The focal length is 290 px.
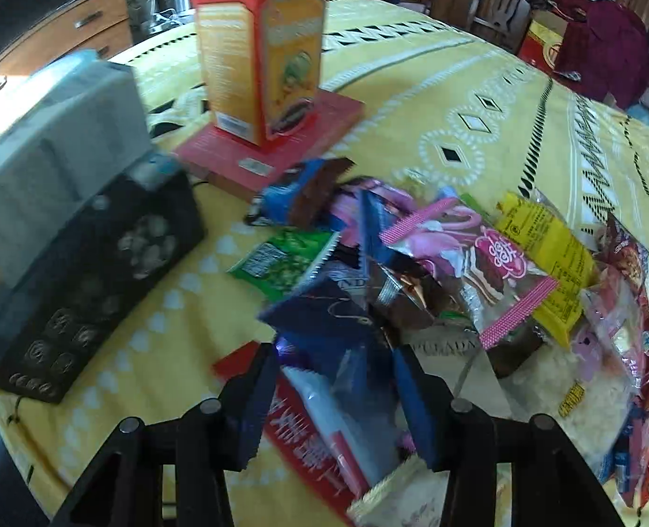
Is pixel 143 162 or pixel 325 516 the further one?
pixel 143 162

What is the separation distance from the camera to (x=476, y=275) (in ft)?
0.40

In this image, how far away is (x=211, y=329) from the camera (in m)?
0.17

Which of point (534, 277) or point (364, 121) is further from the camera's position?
point (364, 121)

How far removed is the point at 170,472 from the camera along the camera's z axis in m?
0.12

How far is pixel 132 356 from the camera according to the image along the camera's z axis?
0.15 m

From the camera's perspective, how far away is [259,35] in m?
0.14

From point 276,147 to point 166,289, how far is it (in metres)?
0.15

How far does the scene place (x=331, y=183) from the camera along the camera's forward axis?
0.569 ft

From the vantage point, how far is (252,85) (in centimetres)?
17.4

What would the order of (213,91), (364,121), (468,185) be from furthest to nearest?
1. (364,121)
2. (468,185)
3. (213,91)

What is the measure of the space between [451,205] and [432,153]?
139 mm

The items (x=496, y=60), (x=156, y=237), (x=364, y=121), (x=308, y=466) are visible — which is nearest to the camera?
(x=308, y=466)

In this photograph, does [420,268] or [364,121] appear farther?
[364,121]

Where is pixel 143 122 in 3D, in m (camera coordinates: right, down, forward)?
(-0.103, -0.081, 0.126)

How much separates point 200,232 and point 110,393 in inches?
5.08

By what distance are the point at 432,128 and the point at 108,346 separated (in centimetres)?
36.9

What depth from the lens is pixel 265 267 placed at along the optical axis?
0.560ft

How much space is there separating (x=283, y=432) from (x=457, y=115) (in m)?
0.39

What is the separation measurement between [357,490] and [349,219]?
15.0 cm

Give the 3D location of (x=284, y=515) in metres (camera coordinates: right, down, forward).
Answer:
(-0.024, 0.139, 0.114)

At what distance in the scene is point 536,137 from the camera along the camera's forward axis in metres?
0.32

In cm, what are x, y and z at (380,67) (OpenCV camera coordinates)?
(8.3, -30.3, 36.4)
